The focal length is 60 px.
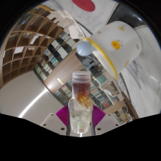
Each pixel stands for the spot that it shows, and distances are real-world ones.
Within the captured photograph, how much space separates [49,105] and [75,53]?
2.769 metres

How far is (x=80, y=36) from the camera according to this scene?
467mm

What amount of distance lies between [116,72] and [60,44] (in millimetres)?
2557

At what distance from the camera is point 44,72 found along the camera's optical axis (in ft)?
8.526

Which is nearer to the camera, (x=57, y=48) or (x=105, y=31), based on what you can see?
(x=105, y=31)

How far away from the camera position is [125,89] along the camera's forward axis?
450 mm

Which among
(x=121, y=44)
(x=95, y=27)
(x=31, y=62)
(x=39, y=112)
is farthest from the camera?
(x=31, y=62)

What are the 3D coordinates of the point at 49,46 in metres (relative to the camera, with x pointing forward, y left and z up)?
(2.246, 1.401, 1.516)

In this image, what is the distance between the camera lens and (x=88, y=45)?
0.073m

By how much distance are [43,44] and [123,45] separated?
2877 millimetres

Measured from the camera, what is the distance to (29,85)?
2159 millimetres

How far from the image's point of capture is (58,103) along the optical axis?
2.998 metres

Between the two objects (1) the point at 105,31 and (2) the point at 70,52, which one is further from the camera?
(2) the point at 70,52

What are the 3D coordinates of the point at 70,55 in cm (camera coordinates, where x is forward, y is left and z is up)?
(215.5, 38.6, 92.8)

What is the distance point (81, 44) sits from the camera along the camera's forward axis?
0.074 metres

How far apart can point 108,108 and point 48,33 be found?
4.201 m

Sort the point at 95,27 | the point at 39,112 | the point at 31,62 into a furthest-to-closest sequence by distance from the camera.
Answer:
the point at 31,62, the point at 39,112, the point at 95,27

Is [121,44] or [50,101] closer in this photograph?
[121,44]

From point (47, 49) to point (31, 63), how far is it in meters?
0.948

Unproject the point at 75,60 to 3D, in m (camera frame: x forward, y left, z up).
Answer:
(2.194, 0.173, 0.735)

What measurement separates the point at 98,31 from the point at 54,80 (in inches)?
111.07

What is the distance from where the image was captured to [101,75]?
226.1 centimetres

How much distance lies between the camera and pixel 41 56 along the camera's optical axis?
2.311 metres
